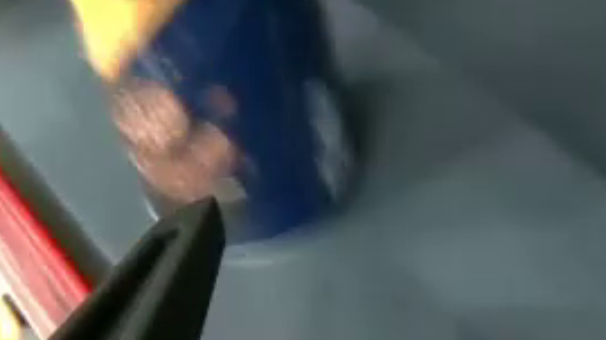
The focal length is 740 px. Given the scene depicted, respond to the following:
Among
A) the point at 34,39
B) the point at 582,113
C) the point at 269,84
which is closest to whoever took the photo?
the point at 269,84

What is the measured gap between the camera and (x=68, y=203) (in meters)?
0.256

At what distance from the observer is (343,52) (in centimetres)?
28.8

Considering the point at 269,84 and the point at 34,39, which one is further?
the point at 34,39

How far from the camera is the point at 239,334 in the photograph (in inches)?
8.56

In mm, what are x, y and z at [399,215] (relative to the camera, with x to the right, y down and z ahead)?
(31, 14, 236)

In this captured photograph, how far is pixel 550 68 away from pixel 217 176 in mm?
134

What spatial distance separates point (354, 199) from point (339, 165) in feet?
0.050

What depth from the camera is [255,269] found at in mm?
231

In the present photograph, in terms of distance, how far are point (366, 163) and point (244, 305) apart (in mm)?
64

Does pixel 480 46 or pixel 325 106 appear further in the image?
pixel 480 46

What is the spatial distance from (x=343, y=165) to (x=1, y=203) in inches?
4.38

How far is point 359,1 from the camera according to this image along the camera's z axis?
12.00 inches

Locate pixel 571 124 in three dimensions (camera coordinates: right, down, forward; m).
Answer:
(0.093, -0.016, 0.248)

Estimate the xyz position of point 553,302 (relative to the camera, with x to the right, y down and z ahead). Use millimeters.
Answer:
(74, 39, 208)

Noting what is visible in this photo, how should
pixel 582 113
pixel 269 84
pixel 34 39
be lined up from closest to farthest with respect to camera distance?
pixel 269 84
pixel 582 113
pixel 34 39

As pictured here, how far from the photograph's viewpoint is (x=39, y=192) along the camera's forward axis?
261mm

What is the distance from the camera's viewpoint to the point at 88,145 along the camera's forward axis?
10.68 inches

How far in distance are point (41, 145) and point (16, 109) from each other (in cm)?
2.2

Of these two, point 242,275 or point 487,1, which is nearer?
point 242,275

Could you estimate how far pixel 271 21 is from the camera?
17.9cm

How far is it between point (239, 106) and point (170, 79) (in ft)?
0.057

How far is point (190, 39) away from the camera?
174 mm
